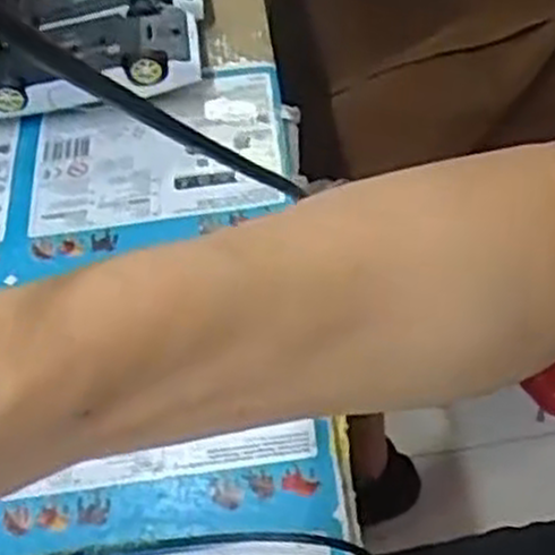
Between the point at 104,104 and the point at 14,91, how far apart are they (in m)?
0.05

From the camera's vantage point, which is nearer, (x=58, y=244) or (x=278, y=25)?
(x=58, y=244)

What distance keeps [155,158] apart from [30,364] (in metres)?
0.33

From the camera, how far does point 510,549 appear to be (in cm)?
53.9

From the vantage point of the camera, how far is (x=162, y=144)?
0.51 m

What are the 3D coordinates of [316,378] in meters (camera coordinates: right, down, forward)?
(0.011, 0.028, 0.257)

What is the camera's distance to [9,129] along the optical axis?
0.53 meters

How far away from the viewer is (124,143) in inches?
20.09

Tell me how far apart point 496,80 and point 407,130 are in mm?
92

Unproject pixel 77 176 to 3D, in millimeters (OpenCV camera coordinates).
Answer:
(-108, -55, 499)

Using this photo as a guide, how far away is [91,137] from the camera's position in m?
0.52

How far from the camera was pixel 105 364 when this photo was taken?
20.0cm

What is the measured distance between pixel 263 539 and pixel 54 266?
184 mm

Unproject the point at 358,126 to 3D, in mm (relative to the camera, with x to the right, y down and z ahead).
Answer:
(74, -139, 825)

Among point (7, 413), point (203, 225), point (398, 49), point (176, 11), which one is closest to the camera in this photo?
point (7, 413)

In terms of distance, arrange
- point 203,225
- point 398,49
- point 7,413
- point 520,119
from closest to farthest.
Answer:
point 7,413 < point 203,225 < point 520,119 < point 398,49

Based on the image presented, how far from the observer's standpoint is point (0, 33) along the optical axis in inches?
21.64

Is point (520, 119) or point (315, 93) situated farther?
point (315, 93)

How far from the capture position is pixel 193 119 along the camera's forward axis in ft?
1.71

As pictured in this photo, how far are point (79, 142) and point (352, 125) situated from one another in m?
0.36

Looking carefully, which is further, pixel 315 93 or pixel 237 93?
pixel 315 93

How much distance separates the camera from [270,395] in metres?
0.25
